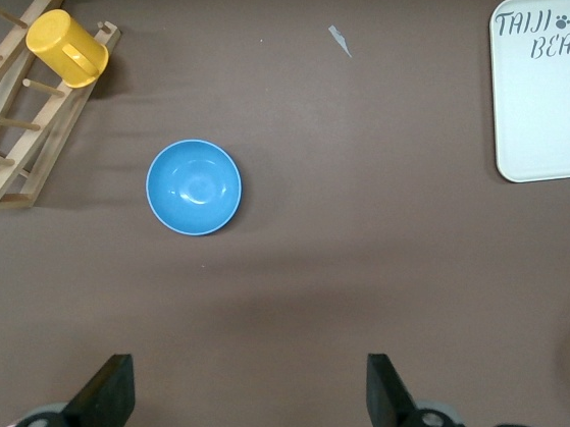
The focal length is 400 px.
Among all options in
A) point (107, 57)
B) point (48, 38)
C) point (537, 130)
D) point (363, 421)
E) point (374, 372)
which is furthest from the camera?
point (363, 421)

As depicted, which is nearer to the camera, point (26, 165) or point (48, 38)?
point (48, 38)

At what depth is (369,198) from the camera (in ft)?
1.966

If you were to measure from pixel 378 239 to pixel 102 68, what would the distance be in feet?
1.519

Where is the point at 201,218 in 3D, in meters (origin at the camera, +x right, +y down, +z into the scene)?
(-0.126, 0.008, 0.591)

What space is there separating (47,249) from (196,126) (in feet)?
0.999

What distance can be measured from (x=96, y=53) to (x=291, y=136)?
0.287 metres

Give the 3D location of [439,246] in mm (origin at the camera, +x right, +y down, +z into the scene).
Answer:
(236, 50, 605)

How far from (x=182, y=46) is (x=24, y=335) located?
52.0 centimetres

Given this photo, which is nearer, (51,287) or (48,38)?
(48,38)

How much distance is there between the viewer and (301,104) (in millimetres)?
587

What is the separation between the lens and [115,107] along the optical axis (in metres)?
0.589

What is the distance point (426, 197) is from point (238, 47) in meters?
0.359

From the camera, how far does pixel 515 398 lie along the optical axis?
62.6 cm

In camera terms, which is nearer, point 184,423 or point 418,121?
point 418,121

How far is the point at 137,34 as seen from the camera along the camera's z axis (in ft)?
1.898

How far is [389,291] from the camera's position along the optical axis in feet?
2.006

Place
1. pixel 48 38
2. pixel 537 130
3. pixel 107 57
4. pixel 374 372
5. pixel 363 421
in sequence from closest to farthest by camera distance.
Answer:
pixel 374 372, pixel 48 38, pixel 107 57, pixel 537 130, pixel 363 421

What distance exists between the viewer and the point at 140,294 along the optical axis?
61.4 centimetres

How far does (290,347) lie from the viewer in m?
0.620

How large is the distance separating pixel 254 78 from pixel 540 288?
54.1 centimetres

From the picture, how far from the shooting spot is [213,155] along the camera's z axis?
57.0 cm

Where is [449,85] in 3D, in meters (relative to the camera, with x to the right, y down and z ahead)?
(0.242, -0.189, 0.584)
